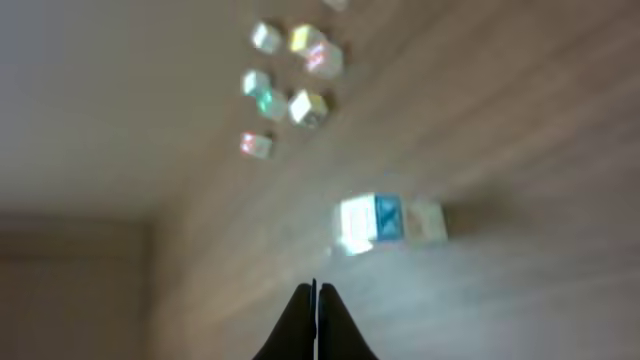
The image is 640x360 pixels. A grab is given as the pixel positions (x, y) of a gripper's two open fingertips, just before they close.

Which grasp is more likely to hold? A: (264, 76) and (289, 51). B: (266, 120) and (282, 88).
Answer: B

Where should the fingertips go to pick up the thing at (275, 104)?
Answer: [[251, 98], [275, 77]]

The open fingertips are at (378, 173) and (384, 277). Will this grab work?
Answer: Yes

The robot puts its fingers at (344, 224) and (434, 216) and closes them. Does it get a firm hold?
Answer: Yes

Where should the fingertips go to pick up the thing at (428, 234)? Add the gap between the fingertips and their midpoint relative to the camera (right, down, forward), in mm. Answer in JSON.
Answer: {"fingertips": [[381, 261], [386, 184]], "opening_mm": 56, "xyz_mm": [48, 31, 234]}

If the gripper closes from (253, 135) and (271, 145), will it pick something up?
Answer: Yes

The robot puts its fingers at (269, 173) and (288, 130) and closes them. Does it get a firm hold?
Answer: No

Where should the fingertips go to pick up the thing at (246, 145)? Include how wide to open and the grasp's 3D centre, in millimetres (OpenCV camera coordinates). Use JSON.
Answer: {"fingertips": [[259, 124], [262, 168]], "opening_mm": 72, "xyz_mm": [-83, -50, 481]}

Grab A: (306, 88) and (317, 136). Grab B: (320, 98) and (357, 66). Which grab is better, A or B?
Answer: A

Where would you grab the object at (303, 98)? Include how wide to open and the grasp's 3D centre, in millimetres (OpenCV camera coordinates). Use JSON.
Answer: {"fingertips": [[312, 131], [315, 89]], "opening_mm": 54, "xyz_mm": [-4, -85, 400]}

